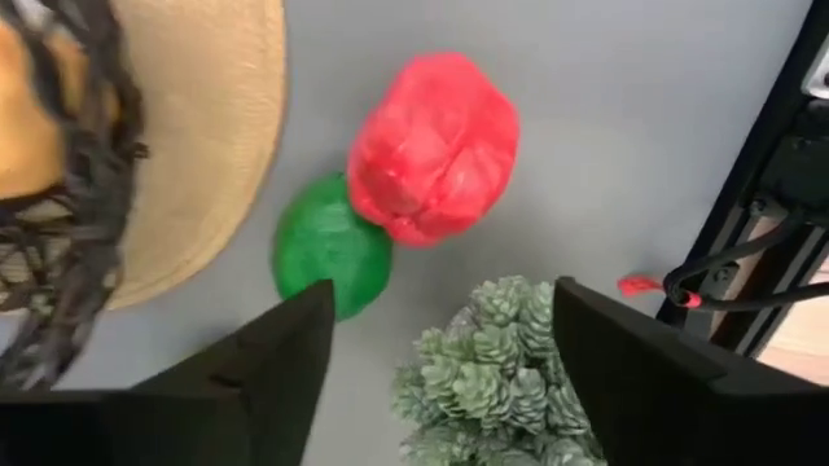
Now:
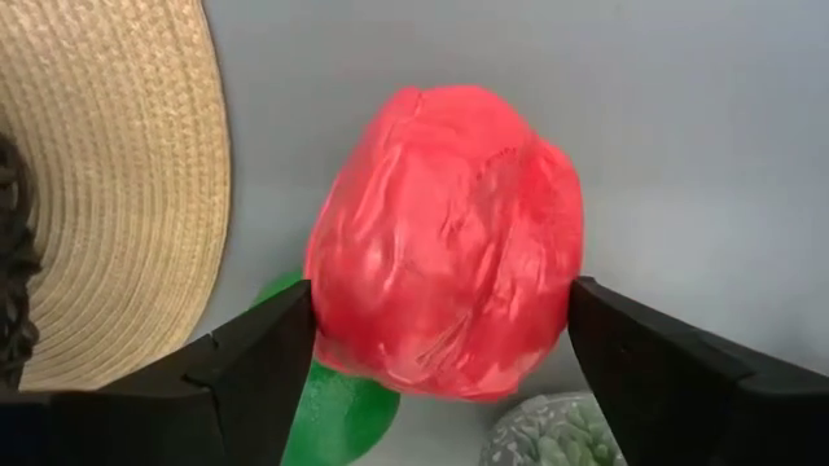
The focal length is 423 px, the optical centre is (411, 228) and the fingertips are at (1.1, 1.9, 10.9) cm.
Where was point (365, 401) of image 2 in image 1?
[372, 257]
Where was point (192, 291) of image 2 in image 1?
[243, 197]
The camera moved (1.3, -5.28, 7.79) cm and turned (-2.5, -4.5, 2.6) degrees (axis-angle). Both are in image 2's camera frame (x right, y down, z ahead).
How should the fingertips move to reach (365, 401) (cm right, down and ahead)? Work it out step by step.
Same point in image 1: (372, 257)
Lens distortion: small
Corrected for the turn = (372, 257) rotated by (2.5, 4.5, -2.6) degrees = (406, 239)
Disparity in y = 239 - 401 = -162 px
Pixels from centre = 239 - 228 = 11 px
Depth = (focal length * move down - pixels from centre * move ahead) / disparity = (423 * (-5.28) - 11 * 7.79) / (-162) = (-2233.44 - 85.69) / (-162) = -2319.13 / (-162) = 14.3 cm
Right of the camera = (x - centre x) * depth / focal length = (365 - 411) * 14.3 / 423 = -1.6 cm
Down from the camera = (y - centre y) * depth / focal length = (401 - 228) * 14.3 / 423 = 5.8 cm
From the fingertips = (right, down, depth) - fingertips = (-1.6, 5.8, 14.3) - (1.1, 1.9, 10.9) = (-2.7, 3.9, 3.4) cm
Is that point where the fingertips would close? no
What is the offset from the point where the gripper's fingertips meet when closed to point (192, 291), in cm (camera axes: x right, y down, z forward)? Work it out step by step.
Same point in image 1: (243, 197)
Lens distortion: small
Corrected for the turn = (243, 197) rotated by (2.5, 4.5, -2.6) degrees = (278, 186)
Disparity in y = 186 - 291 = -105 px
Pixels from centre = 186 - 228 = -42 px
Depth = (focal length * move down - pixels from centre * move ahead) / disparity = (423 * (-5.28) - (-42) * 7.79) / (-105) = (-2233.44 - (-327.18)) / (-105) = -1906.26 / (-105) = 18.2 cm
Right of the camera = (x - centre x) * depth / focal length = (192 - 411) * 18.2 / 423 = -9.4 cm
Down from the camera = (y - centre y) * depth / focal length = (291 - 228) * 18.2 / 423 = 2.7 cm
From the fingertips = (right, down, depth) - fingertips = (-9.4, 2.7, 18.2) - (1.1, 1.9, 10.9) = (-10.5, 0.8, 7.3) cm
Is that point where the fingertips would close? no
